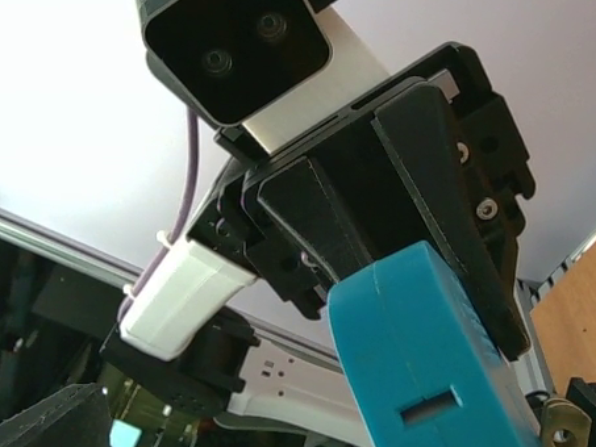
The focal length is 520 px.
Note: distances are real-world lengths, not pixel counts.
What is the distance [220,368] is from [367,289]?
43.3cm

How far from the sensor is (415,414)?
0.201 ft

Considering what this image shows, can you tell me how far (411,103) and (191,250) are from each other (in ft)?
0.713

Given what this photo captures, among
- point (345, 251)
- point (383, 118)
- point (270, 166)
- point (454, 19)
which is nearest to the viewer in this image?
point (345, 251)

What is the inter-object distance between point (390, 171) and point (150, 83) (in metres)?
0.550

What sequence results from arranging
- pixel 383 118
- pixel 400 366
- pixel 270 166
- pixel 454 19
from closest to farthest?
pixel 400 366
pixel 383 118
pixel 270 166
pixel 454 19

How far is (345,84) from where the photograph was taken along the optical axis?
0.576 ft

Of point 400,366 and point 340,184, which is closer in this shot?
point 400,366

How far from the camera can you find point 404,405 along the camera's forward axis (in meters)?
0.062

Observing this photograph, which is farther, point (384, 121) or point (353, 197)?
point (353, 197)

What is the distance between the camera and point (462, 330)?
0.063m

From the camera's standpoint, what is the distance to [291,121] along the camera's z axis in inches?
7.09

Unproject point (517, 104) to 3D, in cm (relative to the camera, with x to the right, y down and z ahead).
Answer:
(27.2, -14.8, 62.4)

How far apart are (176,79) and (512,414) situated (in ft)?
0.395

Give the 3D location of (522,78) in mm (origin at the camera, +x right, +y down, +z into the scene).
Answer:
(271, -175, 605)

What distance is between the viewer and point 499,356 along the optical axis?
93 mm

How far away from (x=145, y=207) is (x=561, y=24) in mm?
587

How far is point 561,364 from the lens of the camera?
1.912 feet

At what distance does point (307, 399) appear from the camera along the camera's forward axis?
1.575ft

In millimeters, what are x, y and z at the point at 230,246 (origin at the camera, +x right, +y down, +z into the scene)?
(-40, 14, 317)

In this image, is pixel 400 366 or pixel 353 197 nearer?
pixel 400 366

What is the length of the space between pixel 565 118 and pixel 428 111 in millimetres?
569

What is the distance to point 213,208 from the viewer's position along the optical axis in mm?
294
